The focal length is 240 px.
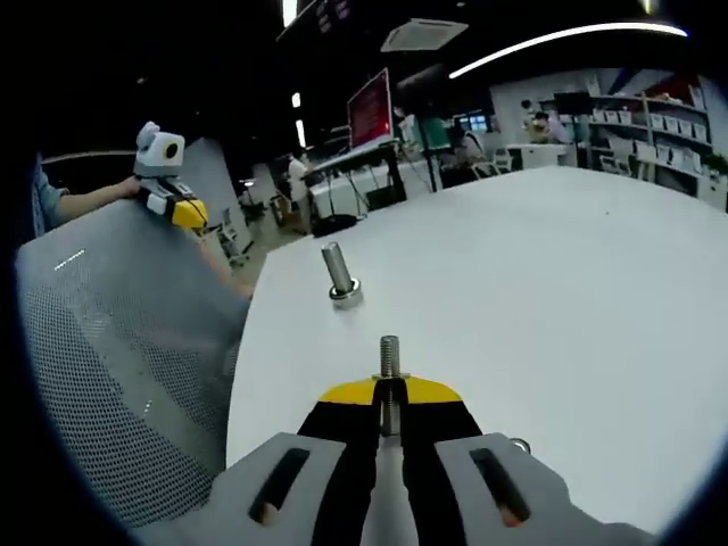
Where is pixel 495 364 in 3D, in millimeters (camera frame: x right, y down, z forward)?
(80, 63, 144)

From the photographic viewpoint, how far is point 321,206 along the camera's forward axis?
2.377m

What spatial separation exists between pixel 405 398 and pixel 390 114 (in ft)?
2.391

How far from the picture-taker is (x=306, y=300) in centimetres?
29.7

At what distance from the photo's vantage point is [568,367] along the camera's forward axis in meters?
0.116

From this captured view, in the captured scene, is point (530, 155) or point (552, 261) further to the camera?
point (530, 155)

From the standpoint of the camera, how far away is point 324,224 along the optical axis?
568mm

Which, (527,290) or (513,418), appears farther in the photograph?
(527,290)

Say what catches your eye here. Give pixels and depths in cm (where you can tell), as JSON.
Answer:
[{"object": "small ring", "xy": [520, 444]}, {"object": "threaded stud", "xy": [339, 273], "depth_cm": 24.5}]

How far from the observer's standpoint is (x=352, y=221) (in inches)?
22.44

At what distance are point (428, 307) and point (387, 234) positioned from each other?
24.7cm

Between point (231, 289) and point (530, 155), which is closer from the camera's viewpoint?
point (231, 289)

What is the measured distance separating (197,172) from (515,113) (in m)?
6.665

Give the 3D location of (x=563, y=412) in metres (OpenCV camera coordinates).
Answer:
(0.108, 0.082, 0.092)

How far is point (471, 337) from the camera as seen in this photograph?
0.173 metres

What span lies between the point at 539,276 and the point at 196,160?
17.765ft

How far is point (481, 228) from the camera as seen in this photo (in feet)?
1.187

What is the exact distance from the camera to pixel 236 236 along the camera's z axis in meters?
4.459
